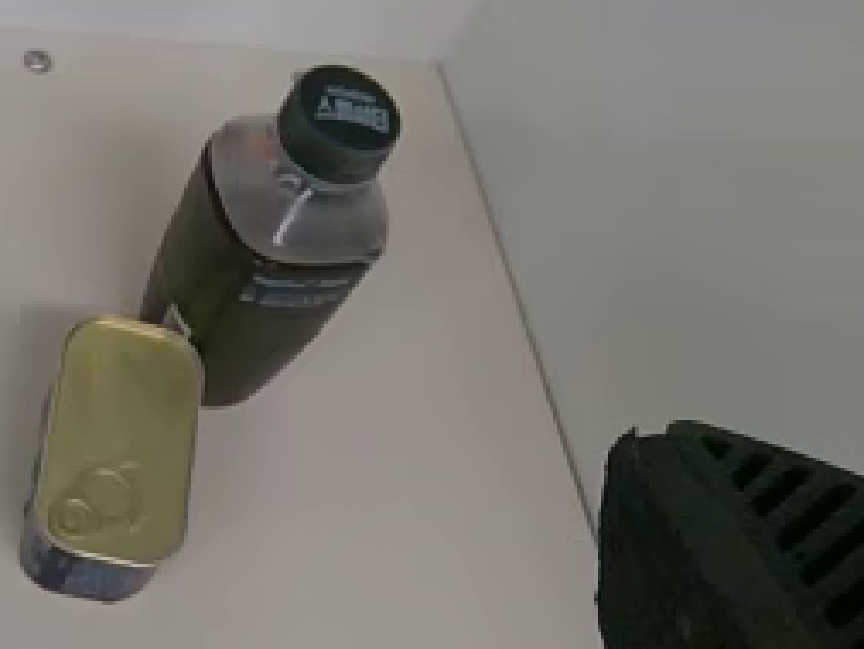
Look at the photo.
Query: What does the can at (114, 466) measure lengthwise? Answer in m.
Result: around 0.106 m
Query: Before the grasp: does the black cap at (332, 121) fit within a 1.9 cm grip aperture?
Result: no
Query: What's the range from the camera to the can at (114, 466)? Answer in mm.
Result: Somewhere near 495 mm.
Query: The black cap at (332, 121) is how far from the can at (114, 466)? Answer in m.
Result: Roughly 0.148 m in a straight line.
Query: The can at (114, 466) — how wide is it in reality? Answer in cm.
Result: That'd be about 5.6 cm.
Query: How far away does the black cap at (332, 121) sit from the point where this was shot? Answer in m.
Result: Looks like 0.452 m.
